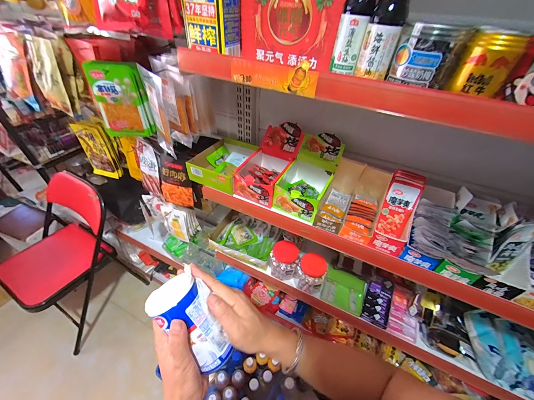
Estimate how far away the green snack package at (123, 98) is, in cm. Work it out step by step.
Opposite edges: (107, 61), (135, 136)
Real size ≈ 23.1 cm
Size in pixels = √((135 - 107)² + (136 - 61)²) = 80 px
Focal length ≈ 230 px
Depth = focal length × real size / size in pixels = 230 × 23.1 / 80 = 66.4 cm
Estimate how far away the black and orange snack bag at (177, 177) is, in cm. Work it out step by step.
Opposite edges: (172, 157), (179, 205)
Real size ≈ 17.3 cm
Size in pixels = √((179 - 172)² + (205 - 157)²) = 49 px
Depth = focal length × real size / size in pixels = 230 × 17.3 / 49 = 81.2 cm
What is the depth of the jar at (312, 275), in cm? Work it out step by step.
Opposite edges: (312, 252), (312, 294)
Real size ≈ 14.3 cm
Size in pixels = 294 - 252 = 42 px
Depth = focal length × real size / size in pixels = 230 × 14.3 / 42 = 78.3 cm
